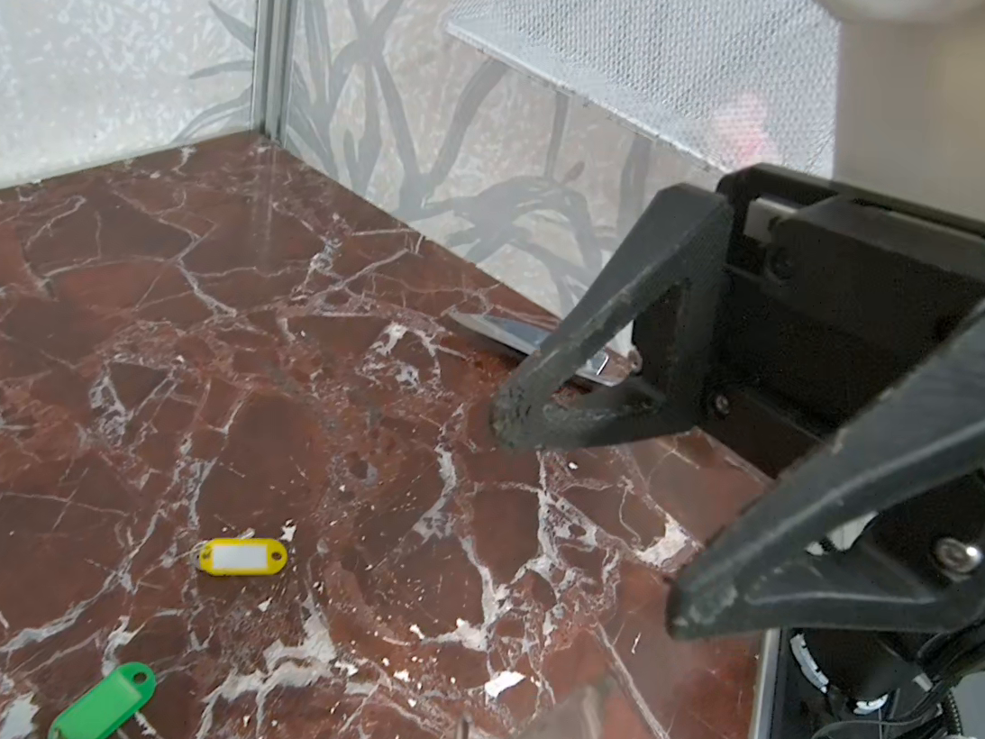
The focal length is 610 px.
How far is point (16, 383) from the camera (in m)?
0.396
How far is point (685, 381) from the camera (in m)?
0.178
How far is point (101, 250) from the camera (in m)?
0.509
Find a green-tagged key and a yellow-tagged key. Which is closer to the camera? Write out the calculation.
Green-tagged key: at (121, 692), depth ~ 29.5 cm
Yellow-tagged key: at (229, 557), depth ~ 35.7 cm
Compare the depths: 29.5 < 35.7
Closer to the camera: green-tagged key
